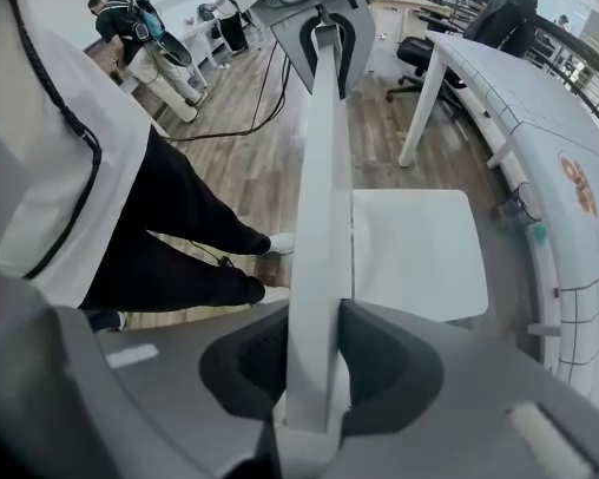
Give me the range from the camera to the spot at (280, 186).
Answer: 110.0 centimetres.
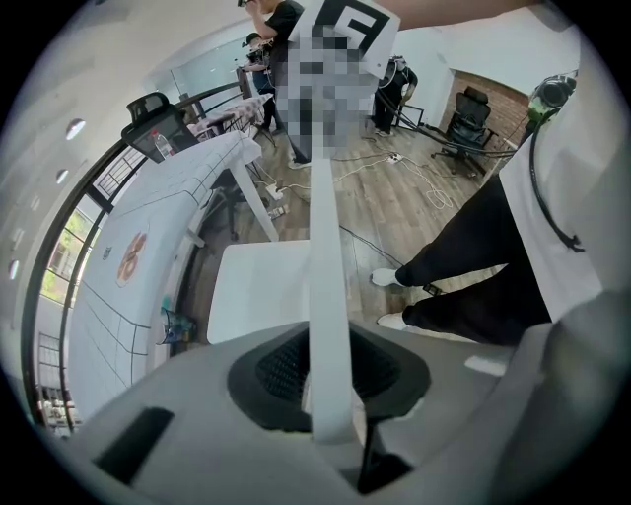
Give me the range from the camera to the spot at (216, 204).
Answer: 123.5 centimetres.
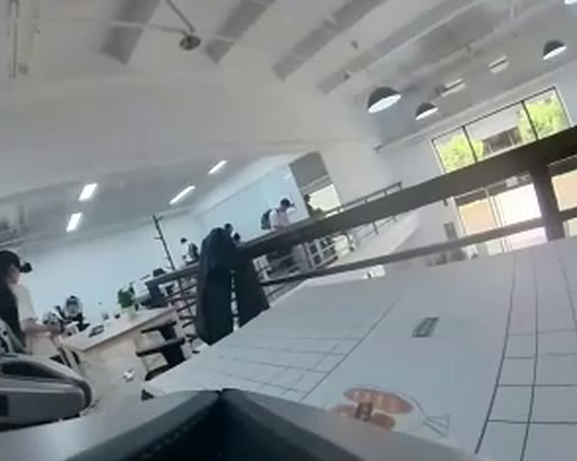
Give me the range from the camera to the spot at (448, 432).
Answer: 31.4 centimetres.
